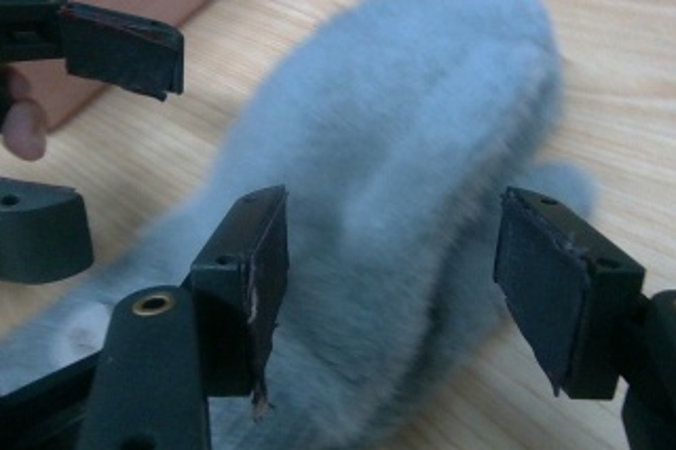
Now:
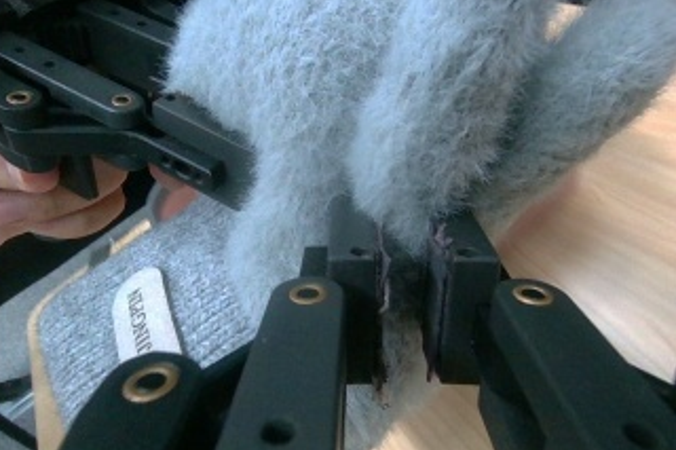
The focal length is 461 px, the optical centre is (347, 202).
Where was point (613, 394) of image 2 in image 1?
on the gripper
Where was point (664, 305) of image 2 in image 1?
out of view
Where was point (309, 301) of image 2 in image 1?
on the gripper
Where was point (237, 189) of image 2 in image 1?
moved
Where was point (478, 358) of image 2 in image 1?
on the gripper
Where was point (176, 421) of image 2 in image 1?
on the gripper
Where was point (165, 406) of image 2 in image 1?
on the gripper
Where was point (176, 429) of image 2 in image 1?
on the gripper
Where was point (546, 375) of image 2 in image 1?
on the gripper
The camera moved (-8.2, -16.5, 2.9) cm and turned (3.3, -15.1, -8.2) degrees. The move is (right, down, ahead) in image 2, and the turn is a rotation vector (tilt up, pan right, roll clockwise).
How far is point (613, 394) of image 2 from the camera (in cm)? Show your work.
In image 1: it moves with the camera, so can't triangulate
Depth ≈ 5.2 cm
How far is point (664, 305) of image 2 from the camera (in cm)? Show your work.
In image 1: out of view, so can't triangulate
Depth ≈ 24.9 cm
